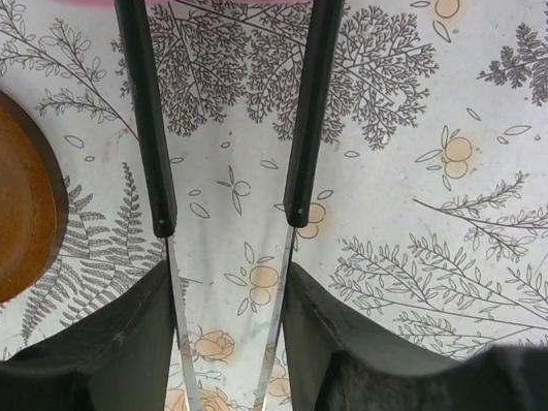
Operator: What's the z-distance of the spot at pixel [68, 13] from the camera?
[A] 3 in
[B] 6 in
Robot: B
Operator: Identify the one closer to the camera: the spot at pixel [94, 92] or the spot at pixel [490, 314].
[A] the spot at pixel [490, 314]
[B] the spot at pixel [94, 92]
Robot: B
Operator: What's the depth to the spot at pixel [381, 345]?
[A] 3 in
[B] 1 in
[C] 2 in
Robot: A
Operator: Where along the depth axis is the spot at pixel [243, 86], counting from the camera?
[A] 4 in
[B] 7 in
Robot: B
